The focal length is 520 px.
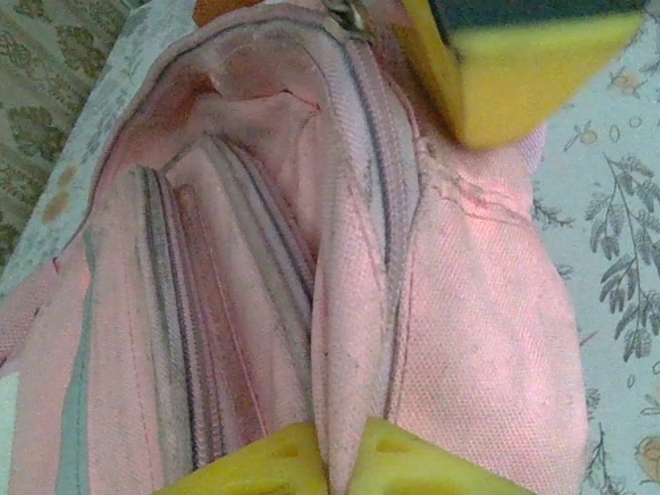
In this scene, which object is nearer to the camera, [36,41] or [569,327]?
[569,327]

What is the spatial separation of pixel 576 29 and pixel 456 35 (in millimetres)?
21

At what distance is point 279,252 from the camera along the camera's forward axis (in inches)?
5.41

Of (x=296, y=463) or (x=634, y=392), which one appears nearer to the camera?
(x=296, y=463)

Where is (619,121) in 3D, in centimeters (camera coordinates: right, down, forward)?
(15.3, -6.7, 27.3)

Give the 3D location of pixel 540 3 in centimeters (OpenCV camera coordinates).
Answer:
(3.6, -4.1, 8.7)

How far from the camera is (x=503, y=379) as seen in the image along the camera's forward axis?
0.099 metres

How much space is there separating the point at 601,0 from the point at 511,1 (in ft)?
0.051

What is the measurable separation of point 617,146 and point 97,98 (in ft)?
1.883

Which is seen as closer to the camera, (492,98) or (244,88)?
(492,98)

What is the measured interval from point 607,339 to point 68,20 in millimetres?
718

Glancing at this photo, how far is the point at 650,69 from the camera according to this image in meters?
0.280

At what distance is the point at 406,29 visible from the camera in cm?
11.7

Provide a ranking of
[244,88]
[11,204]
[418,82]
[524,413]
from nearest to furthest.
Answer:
1. [524,413]
2. [418,82]
3. [244,88]
4. [11,204]

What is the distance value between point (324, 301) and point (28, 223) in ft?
1.944

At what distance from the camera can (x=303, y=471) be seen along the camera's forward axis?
0.072 m

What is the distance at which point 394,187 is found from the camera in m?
0.101

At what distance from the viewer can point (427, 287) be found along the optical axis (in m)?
0.100

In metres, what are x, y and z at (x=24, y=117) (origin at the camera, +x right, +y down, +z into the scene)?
(-0.353, -0.150, 0.595)

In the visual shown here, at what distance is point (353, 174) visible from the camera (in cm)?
9.7

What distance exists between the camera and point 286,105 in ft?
0.508

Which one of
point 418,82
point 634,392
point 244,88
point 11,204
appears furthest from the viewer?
point 11,204

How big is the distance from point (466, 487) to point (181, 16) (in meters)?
0.667
